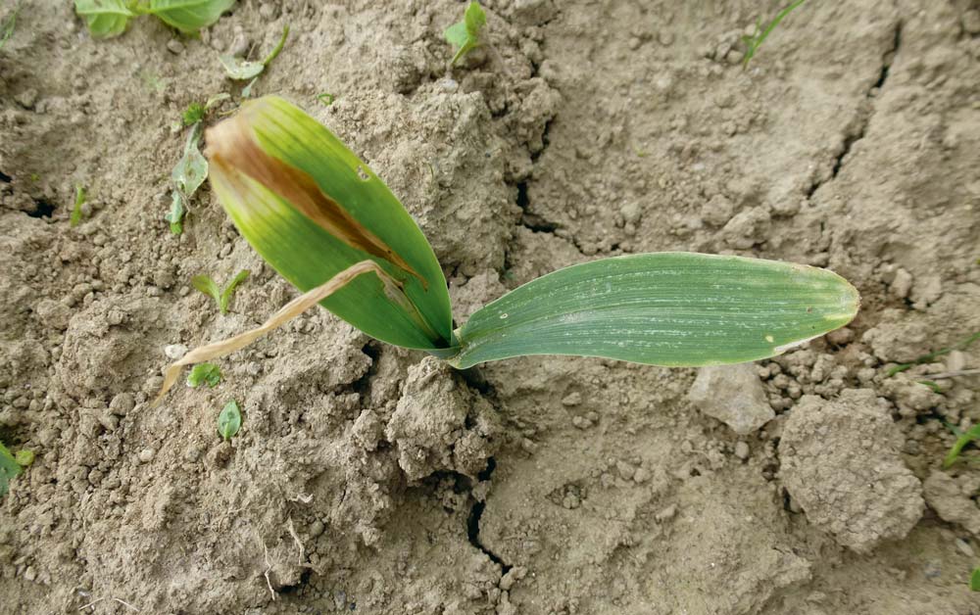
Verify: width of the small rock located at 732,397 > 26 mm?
Nope
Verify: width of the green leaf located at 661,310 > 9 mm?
Yep
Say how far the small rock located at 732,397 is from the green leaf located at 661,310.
About 34 mm
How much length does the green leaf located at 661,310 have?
About 76 mm
